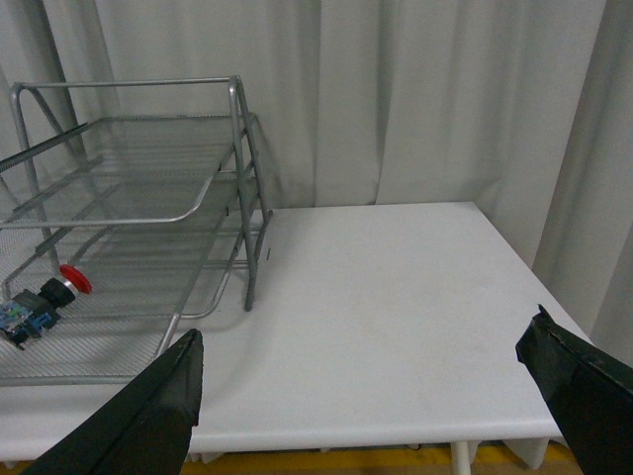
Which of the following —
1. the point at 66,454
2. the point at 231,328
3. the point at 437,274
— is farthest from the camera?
the point at 437,274

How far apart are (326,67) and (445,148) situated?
25.7 centimetres

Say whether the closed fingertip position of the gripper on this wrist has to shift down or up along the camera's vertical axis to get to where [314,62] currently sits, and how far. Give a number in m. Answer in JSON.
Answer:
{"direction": "up", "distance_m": 0.303}

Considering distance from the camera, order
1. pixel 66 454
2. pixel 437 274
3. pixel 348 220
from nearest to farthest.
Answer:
pixel 66 454, pixel 437 274, pixel 348 220

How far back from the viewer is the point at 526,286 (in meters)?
0.541

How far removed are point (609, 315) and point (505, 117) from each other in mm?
438

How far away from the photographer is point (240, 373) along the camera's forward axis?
42.3 cm

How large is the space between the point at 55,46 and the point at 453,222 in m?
0.699

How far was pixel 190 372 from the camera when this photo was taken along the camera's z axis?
9.0 cm

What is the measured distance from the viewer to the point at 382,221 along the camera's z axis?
0.711 m

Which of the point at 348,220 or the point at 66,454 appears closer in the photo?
the point at 66,454

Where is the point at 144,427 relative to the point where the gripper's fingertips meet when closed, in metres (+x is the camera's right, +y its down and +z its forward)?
(-0.039, 0.012, -0.029)

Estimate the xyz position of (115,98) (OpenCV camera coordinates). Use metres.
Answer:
(-0.319, -0.227, 0.617)

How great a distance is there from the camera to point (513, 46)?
605 mm

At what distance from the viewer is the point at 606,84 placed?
0.623 m

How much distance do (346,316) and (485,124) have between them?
43.0cm

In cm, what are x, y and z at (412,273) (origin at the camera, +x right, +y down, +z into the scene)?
(14.0, 4.6, 57.4)

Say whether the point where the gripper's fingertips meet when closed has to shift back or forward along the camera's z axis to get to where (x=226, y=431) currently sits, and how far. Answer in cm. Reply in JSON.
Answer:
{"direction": "forward", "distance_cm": 26.4}

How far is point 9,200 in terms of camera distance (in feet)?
1.532

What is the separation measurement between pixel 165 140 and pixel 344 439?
53.2 cm

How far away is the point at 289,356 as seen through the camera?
0.443m

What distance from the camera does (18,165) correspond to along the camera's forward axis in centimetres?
50.4

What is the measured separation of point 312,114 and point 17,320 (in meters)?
0.496

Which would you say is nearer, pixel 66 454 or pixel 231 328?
pixel 66 454

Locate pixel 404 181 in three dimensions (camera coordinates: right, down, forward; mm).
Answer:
(162, -113, 733)

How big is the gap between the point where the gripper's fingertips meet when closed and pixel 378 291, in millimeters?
450

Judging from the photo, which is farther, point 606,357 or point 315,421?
point 315,421
